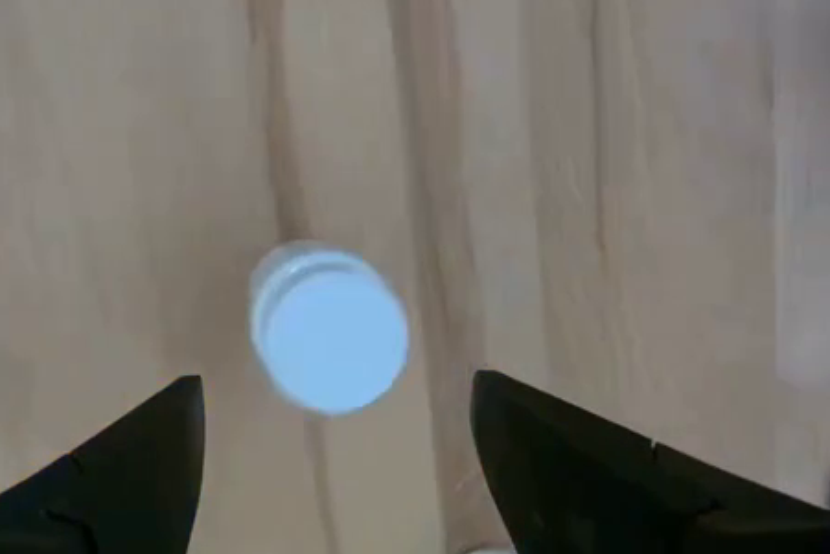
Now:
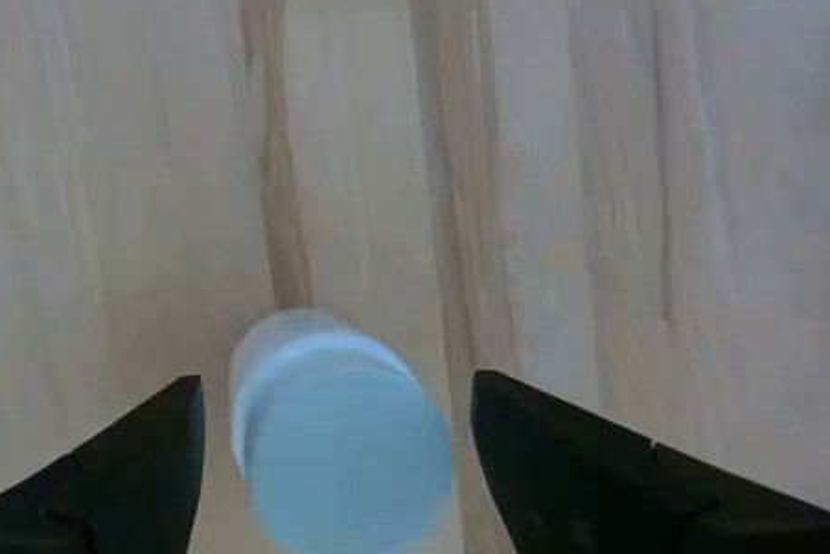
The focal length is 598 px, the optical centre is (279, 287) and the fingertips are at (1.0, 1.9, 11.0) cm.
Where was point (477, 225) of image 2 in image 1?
[443, 176]
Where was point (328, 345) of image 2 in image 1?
[321, 260]
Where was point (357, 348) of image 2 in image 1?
[344, 263]
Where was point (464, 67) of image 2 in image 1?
[431, 37]
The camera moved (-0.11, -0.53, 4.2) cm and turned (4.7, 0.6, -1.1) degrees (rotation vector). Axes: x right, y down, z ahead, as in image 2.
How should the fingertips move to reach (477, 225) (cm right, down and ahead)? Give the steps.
Match in image 1: (443, 176)
Lens distortion: small
Corrected for the turn = (443, 176) rotated by (-4.7, -0.6, 1.1) degrees = (436, 229)
Shift in x = 436 - 477 = -41 px
Pixels from centre = 436 - 279 = 157 px
Depth = (focal length * move right - pixels from centre * move ahead) / shift = (598 * (-0.11) - 157 * 4.2) / (-41) = (-65.78 - 659.4) / (-41) = -725.18 / (-41) = 17.7 cm
Right of the camera = (x - centre x) * depth / focal length = (477 - 279) * 17.7 / 598 = 5.9 cm
Down from the camera = (y - centre y) * depth / focal length = (225 - 287) * 17.7 / 598 = -1.8 cm
Offset = (right, down, depth) - fingertips = (5.9, -1.8, 17.7) - (1.0, 1.9, 11.0) = (4.9, -3.7, 6.7) cm
Would closing now pinch that exact spot? no
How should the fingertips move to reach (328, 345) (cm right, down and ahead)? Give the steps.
Match in image 1: (321, 260)
Lens distortion: small
Corrected for the turn = (321, 260) rotated by (-4.7, -0.6, 1.1) degrees = (315, 310)
Shift in y = 310 - 345 = -35 px
Pixels from centre = 310 - 287 = 23 px
Depth = (focal length * move down - pixels from centre * move ahead) / shift = (598 * (-0.53) - 23 * 4.2) / (-35) = (-316.94 - 96.6) / (-35) = -413.54 / (-35) = 11.8 cm
Right of the camera = (x - centre x) * depth / focal length = (328 - 279) * 11.8 / 598 = 1.0 cm
Down from the camera = (y - centre y) * depth / focal length = (345 - 287) * 11.8 / 598 = 1.1 cm
Offset = (right, down, depth) - fingertips = (1.0, 1.1, 11.8) - (1.0, 1.9, 11.0) = (0.0, -0.8, 0.8) cm
Would closing now pinch that exact spot? maybe
